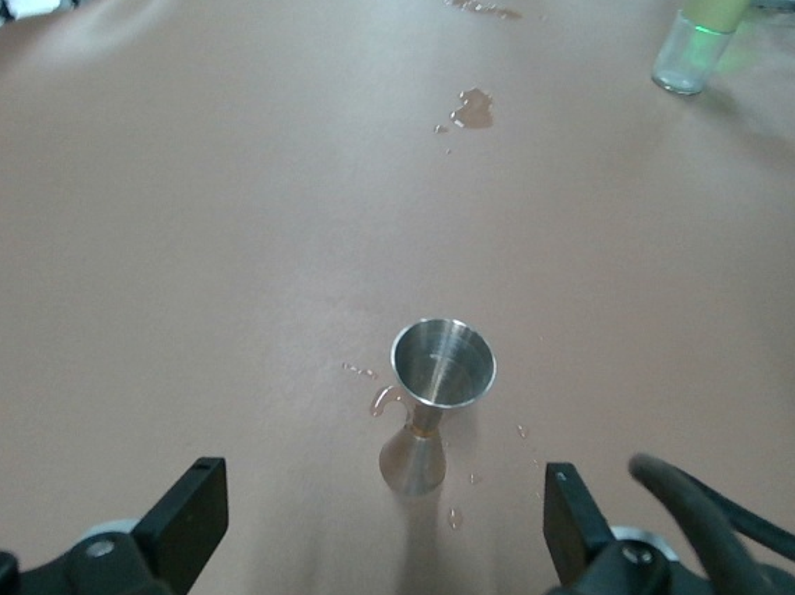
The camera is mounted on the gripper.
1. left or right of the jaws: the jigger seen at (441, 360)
Hmm, right.
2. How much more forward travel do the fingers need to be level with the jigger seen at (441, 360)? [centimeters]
10.7 cm.
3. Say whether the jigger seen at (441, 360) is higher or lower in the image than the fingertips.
The jigger seen at (441, 360) is higher in the image.
